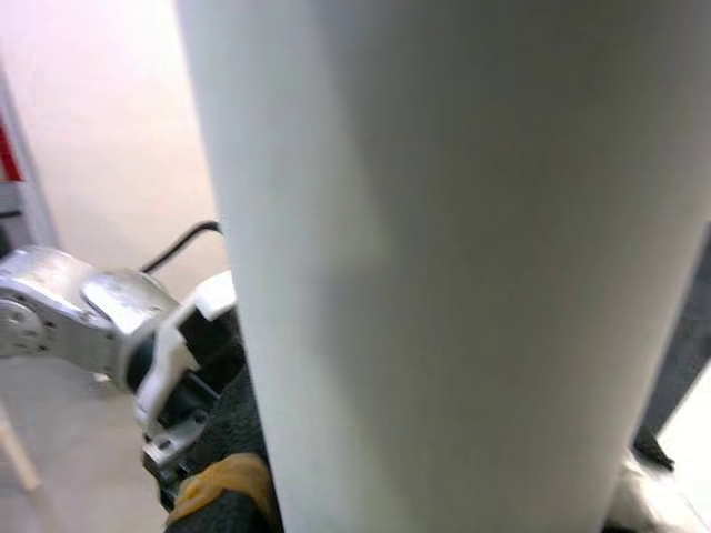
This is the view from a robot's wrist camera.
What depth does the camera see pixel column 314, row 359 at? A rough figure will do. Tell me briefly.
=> 5 centimeters.
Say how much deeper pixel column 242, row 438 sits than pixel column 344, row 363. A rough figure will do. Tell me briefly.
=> Looks like 2 centimeters.
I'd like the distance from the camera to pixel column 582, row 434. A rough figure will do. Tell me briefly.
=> Roughly 6 centimeters.
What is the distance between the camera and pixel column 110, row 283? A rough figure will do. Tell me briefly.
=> 27 centimeters, roughly.
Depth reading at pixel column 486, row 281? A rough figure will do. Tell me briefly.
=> Roughly 4 centimeters from the viewpoint.
